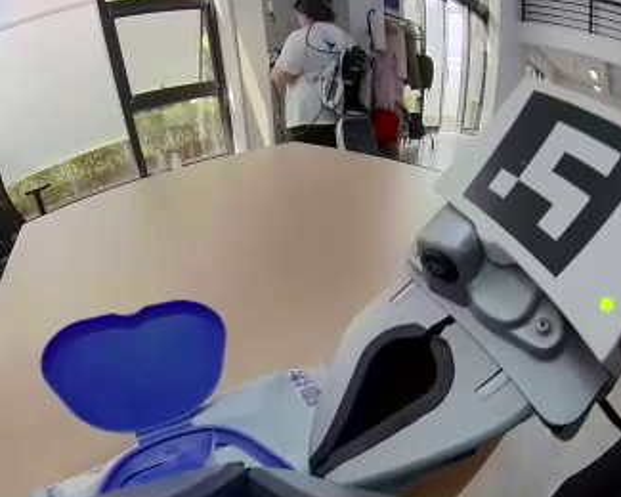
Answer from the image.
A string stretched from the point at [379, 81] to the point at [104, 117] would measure 2.956 m.
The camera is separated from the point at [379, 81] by 3.390 m.
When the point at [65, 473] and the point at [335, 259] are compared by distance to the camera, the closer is the point at [65, 473].
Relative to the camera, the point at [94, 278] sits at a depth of 0.344 m.
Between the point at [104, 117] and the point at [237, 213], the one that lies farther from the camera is the point at [104, 117].
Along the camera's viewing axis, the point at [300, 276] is 0.361 m out.
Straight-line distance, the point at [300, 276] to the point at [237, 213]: 0.242 m.
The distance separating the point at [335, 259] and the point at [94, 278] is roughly 0.349 m.
